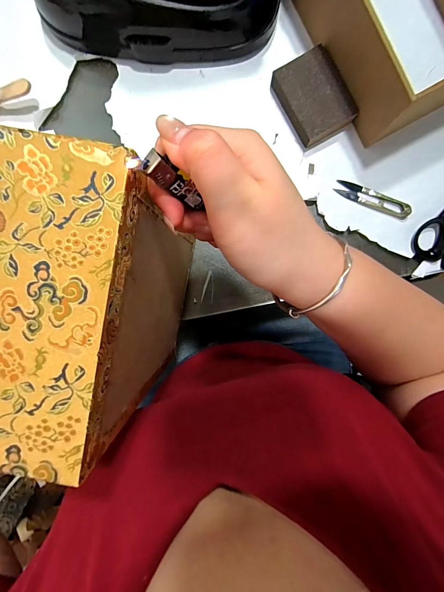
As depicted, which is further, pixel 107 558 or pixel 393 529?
pixel 107 558

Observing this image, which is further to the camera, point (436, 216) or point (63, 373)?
point (436, 216)

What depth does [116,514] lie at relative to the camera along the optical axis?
0.661ft

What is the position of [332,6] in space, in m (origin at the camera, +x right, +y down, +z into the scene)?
(0.130, -0.339, 0.351)

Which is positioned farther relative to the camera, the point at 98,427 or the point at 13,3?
the point at 13,3

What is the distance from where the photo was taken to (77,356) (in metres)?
0.150

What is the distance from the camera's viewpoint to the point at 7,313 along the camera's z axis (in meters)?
0.149

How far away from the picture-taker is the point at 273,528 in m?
0.184

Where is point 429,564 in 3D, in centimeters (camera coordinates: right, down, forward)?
(10.0, 12.9, 14.4)

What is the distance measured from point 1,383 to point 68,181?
0.107 m

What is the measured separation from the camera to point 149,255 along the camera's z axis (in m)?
0.210

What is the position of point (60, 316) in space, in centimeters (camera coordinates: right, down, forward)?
(-8.0, 1.0, 14.9)

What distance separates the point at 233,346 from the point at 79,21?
1.639 feet

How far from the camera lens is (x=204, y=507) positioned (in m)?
0.209

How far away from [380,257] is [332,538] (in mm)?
347

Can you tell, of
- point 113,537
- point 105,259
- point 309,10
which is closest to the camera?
point 105,259

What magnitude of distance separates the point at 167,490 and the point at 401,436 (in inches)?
6.67

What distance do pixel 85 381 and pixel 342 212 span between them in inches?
14.71

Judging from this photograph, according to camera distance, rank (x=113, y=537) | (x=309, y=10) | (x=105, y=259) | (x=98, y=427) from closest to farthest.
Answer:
(x=105, y=259)
(x=98, y=427)
(x=113, y=537)
(x=309, y=10)

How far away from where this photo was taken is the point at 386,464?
7.39 inches

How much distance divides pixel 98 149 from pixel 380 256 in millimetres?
384

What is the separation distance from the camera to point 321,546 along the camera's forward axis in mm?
166

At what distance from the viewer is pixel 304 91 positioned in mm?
375
